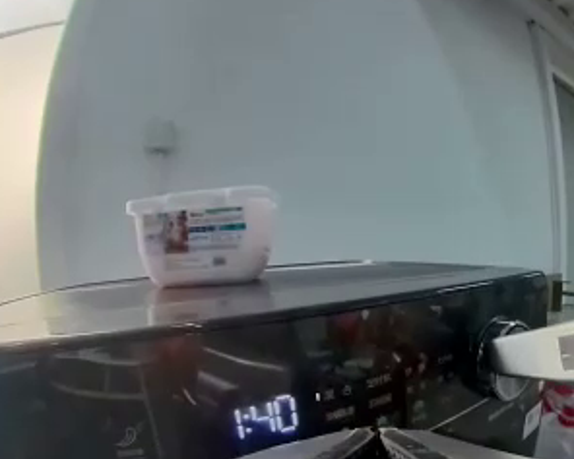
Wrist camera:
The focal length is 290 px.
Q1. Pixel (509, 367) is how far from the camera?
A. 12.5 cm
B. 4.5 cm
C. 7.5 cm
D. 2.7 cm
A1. A

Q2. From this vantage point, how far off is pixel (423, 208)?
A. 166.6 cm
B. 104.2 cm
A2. B

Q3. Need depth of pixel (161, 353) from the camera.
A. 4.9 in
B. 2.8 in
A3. A

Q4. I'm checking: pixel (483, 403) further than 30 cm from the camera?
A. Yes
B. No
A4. B

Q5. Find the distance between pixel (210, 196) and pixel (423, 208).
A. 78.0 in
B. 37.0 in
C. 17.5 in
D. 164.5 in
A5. B

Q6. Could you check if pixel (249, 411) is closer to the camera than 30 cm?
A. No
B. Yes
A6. B

